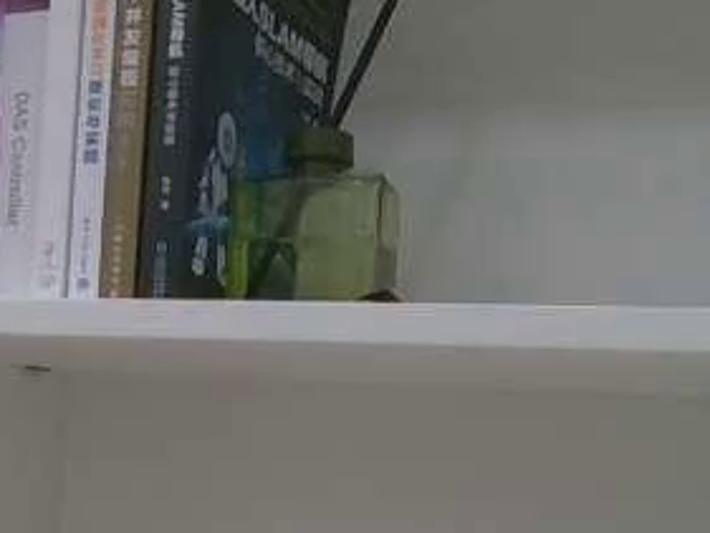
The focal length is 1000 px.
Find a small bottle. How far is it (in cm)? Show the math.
Position in the image: (312, 228)
Opposite edges: (231, 213), (397, 213)
Apparent span = 397 - 231 = 166 px
Actual span ≈ 9.4 cm
Distance = focal length · actual span / apparent span = 1000 · 9.4 / 166 = 56.6 cm
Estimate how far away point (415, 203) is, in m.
0.669
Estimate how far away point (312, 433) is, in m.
0.677
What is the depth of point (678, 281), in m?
0.623
